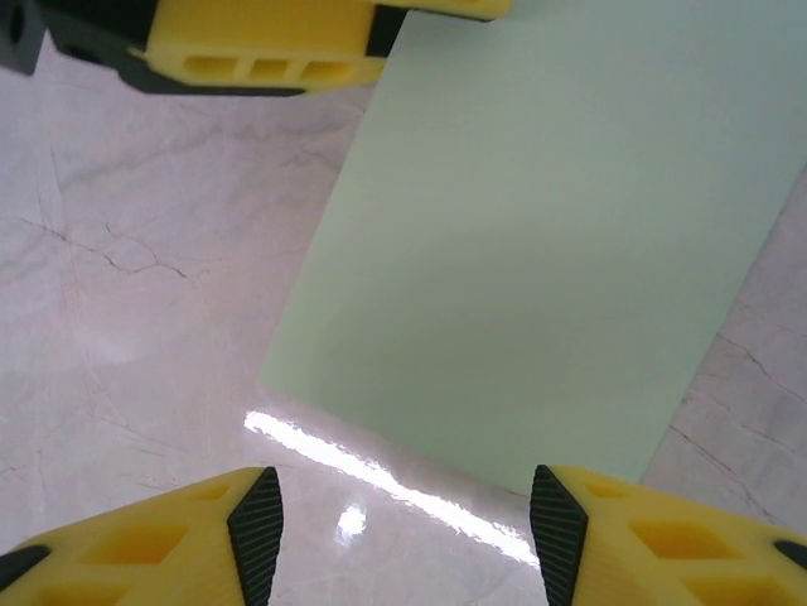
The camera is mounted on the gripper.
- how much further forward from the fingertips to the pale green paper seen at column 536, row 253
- 35 millimetres
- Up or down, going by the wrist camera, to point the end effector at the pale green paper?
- up
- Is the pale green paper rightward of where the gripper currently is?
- yes
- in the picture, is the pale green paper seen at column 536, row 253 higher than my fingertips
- yes
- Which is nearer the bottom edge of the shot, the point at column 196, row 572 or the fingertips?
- the point at column 196, row 572
